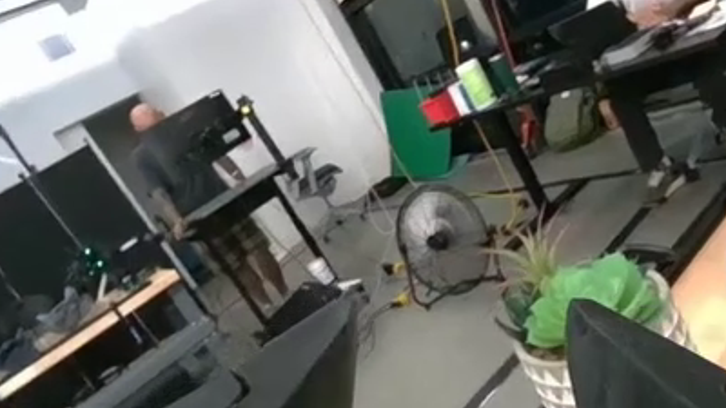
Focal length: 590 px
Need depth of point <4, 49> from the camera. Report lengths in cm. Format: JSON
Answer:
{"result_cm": 385}
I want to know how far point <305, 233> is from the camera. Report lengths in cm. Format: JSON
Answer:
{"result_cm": 387}
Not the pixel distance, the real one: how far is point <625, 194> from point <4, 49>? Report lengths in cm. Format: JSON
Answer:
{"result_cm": 383}
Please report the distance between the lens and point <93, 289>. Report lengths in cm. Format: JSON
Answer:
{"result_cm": 313}
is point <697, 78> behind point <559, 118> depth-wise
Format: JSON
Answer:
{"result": false}
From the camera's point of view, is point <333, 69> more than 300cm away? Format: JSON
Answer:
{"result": true}
